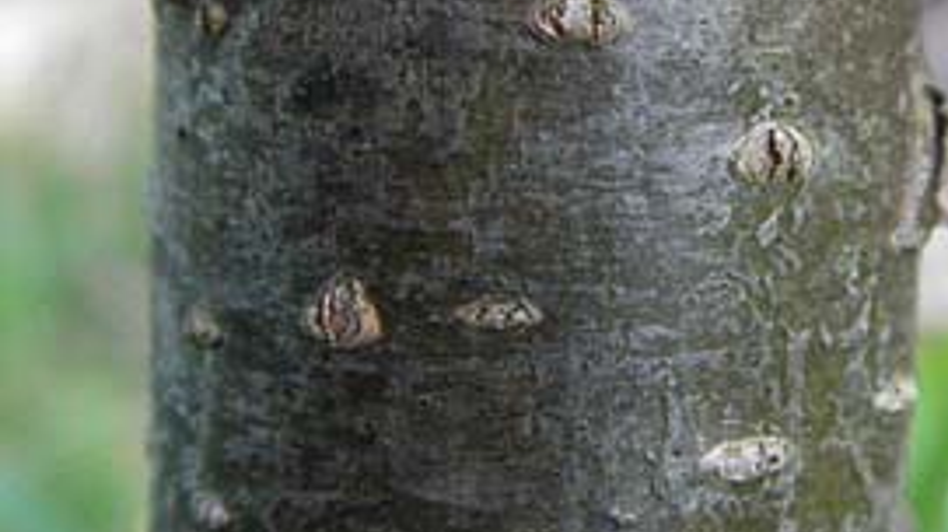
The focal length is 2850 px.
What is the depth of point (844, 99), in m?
0.295
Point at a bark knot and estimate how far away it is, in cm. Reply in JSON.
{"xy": [578, 19], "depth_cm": 28.0}
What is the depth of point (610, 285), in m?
0.286
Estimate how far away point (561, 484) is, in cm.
28.9
